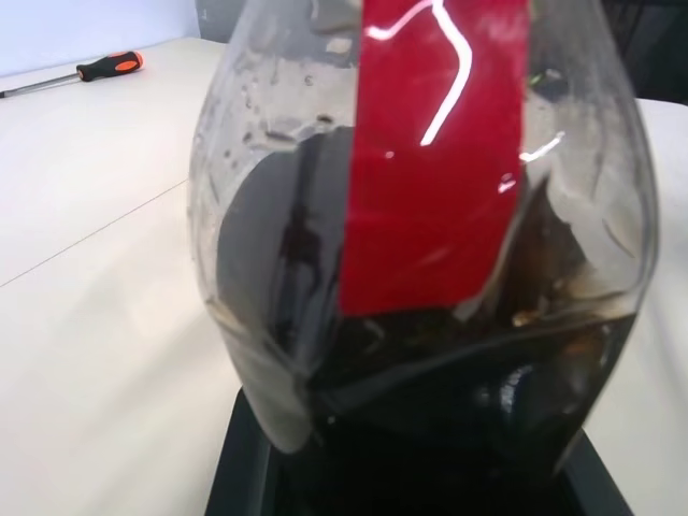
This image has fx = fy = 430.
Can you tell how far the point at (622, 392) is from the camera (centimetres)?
17.8
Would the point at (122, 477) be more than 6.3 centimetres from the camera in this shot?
Yes.
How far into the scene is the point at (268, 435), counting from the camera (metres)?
0.067
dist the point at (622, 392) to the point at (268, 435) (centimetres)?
17.4
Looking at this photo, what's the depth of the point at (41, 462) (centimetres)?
15.1
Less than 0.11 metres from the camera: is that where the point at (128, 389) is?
No.
